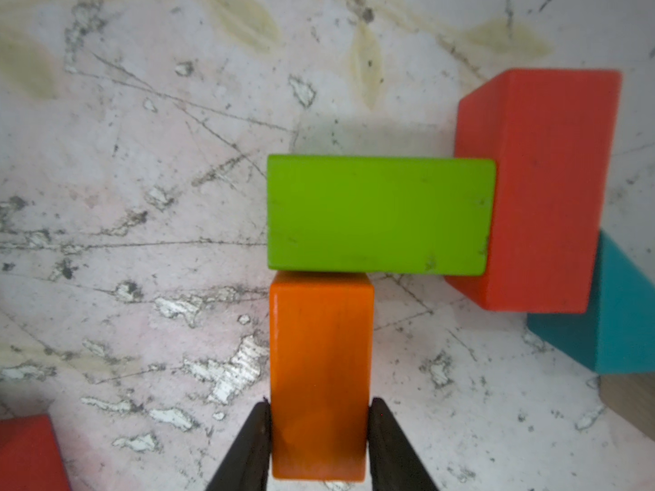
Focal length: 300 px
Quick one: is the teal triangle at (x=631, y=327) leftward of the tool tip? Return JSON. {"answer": false}
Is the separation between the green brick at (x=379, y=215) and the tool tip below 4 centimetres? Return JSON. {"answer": false}
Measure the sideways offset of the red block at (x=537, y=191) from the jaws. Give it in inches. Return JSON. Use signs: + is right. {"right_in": 2.3}
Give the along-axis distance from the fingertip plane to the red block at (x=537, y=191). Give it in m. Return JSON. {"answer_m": 0.015}
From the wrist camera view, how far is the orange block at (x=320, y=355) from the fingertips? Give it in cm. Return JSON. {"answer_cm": 2.3}
